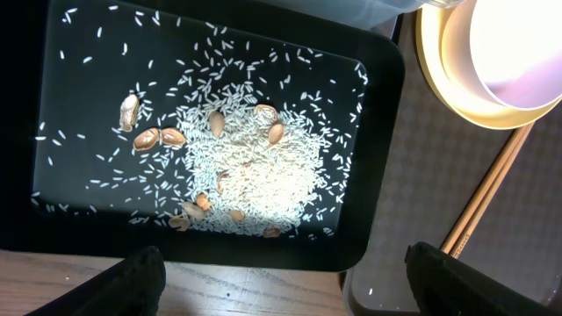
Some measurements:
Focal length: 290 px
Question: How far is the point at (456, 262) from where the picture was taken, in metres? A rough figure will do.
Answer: 0.07 metres.

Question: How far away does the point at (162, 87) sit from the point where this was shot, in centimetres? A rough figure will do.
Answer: It's roughly 22 centimetres from the lens.

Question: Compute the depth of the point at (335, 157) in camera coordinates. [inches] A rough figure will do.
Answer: Estimated at 10 inches.

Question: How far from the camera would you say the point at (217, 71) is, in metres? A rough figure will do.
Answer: Maybe 0.22 metres.

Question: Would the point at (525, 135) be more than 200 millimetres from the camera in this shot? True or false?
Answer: true

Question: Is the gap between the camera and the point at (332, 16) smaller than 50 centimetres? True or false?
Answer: true

